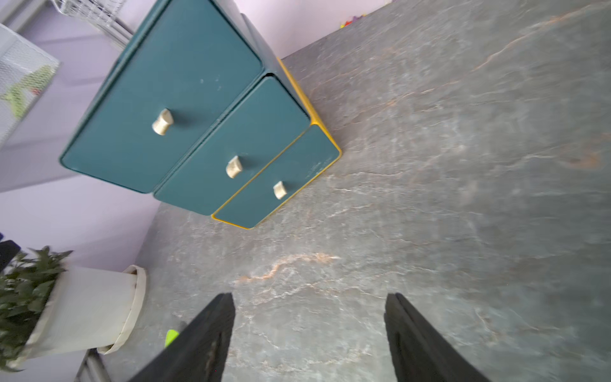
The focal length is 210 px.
Range to the surface at (x=534, y=318)? Report lengths in centimeters. Tell me briefly.
It's about 15.0 cm away.

Estimate depth: the surface at (x=64, y=333). Report lengths in centimeters. Tell me briefly.
Somewhere near 37.0 cm.

Is the surface at (x=400, y=343) nearer the camera than the surface at (x=152, y=82), or is it the reverse? Tell me briefly.
That would be the surface at (x=400, y=343).

farther from camera: the surface at (x=474, y=322) or the surface at (x=396, y=201)? Tell me briefly.
The surface at (x=396, y=201) is more distant.

Please verify whether the lens is less than 50 cm from the surface at (x=199, y=163). Write 1 for yes and 0 for no.
1

